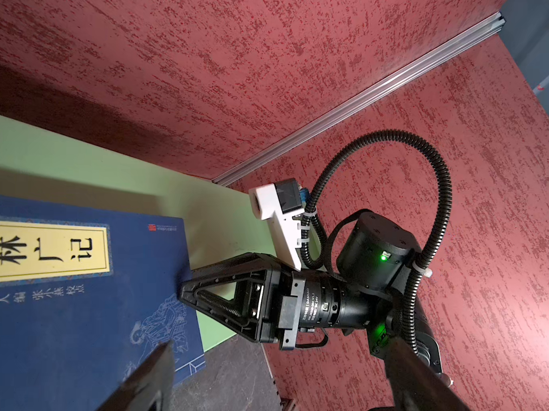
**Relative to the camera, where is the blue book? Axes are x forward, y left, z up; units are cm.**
(14.9, 13.3, -5.3)

